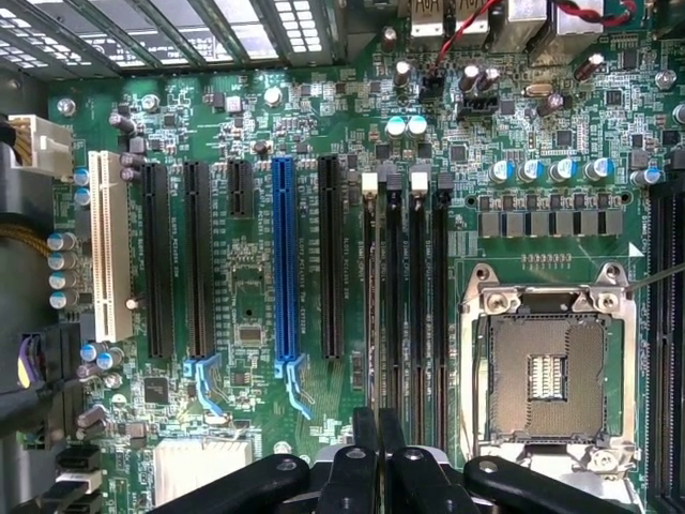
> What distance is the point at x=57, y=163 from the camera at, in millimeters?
~191 mm
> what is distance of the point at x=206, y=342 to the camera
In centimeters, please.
~19.5 cm
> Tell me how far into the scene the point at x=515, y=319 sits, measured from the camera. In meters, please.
~0.188 m
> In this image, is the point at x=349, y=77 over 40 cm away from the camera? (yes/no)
no
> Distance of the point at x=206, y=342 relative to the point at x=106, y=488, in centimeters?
~9.4 cm
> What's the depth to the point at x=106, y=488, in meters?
~0.207 m
